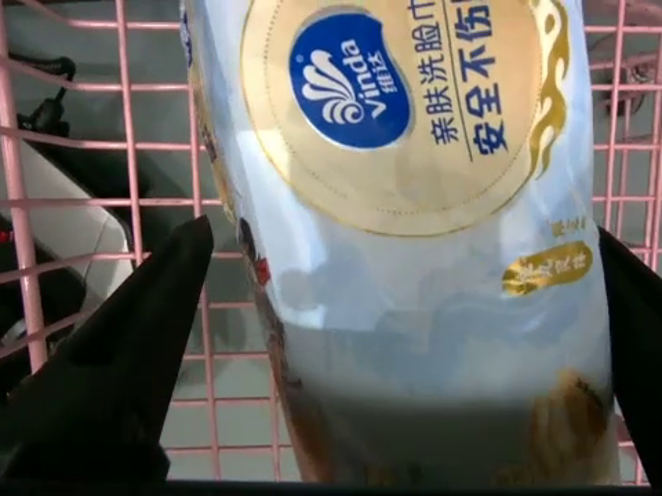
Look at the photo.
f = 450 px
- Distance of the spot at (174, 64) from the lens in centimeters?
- 79.5 cm.
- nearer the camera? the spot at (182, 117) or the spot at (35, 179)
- The spot at (35, 179).
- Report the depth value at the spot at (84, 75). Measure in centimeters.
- 81.1 cm.
